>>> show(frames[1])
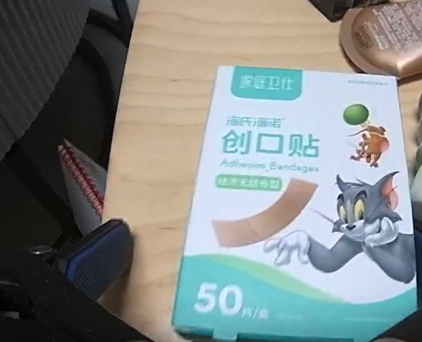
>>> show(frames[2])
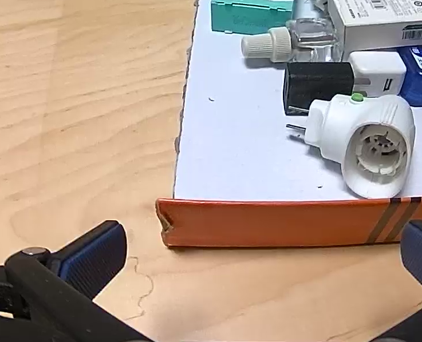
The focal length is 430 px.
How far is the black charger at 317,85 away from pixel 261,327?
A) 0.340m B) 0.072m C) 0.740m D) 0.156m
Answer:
D
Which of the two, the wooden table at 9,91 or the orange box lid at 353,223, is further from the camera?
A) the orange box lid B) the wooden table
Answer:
B
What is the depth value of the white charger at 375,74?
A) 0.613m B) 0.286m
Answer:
B
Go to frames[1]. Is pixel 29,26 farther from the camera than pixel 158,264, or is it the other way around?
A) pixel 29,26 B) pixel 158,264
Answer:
A
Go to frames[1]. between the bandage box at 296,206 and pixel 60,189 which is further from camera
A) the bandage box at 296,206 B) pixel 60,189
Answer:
B
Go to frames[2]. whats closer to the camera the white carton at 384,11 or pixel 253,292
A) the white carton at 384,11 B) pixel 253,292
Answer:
B
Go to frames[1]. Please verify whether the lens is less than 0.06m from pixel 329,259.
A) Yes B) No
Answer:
B
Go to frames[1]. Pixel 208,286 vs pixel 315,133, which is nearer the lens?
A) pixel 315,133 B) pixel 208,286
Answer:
B
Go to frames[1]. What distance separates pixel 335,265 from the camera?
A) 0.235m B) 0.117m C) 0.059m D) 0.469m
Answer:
B
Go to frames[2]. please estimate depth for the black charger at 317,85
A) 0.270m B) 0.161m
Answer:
A
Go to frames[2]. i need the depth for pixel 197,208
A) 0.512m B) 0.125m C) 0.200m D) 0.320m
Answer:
C
